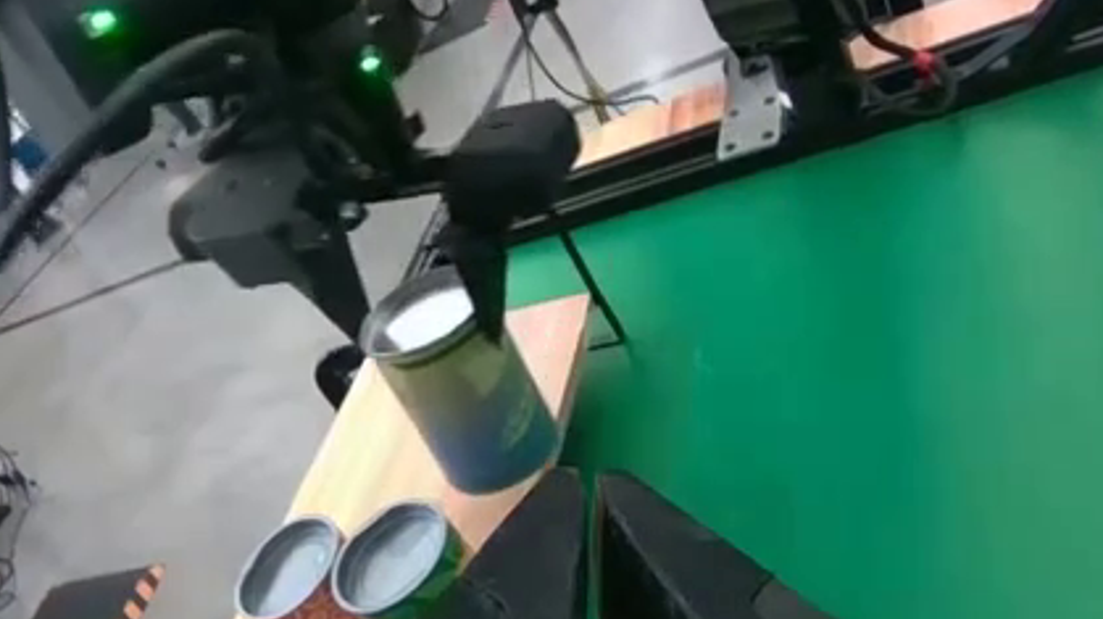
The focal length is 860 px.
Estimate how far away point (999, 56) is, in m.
0.577
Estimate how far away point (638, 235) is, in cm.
68.7
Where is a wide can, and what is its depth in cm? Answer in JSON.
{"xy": [459, 375], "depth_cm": 39.6}
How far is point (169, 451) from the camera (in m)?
2.771
